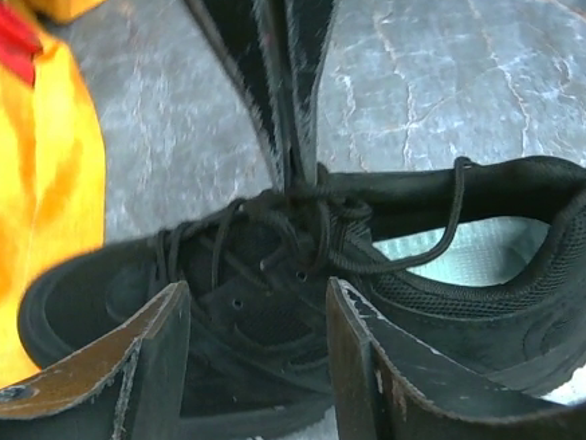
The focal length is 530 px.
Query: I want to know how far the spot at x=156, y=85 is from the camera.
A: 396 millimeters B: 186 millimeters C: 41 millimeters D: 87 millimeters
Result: A: 396 millimeters
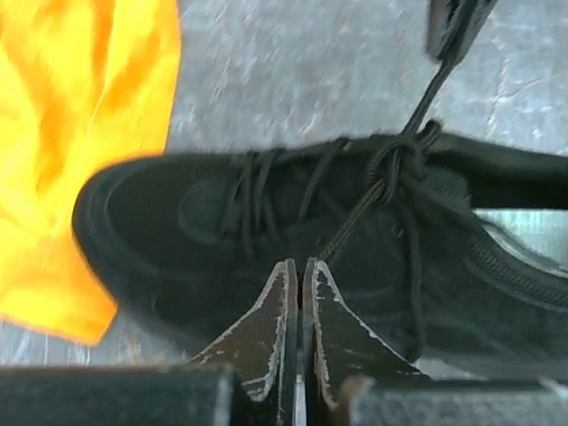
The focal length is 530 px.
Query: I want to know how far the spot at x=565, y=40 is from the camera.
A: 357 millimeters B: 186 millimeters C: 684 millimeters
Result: A: 357 millimeters
